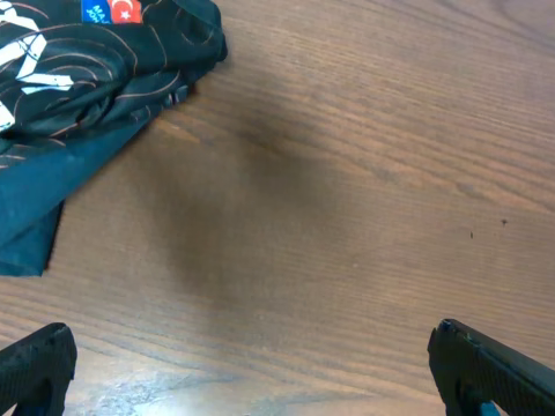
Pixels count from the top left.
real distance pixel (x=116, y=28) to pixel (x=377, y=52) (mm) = 263
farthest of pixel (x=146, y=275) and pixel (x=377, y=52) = pixel (x=377, y=52)
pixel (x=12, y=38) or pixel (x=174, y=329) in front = pixel (x=12, y=38)
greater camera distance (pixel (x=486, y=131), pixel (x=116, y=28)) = pixel (x=486, y=131)
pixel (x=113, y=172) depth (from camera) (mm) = 302
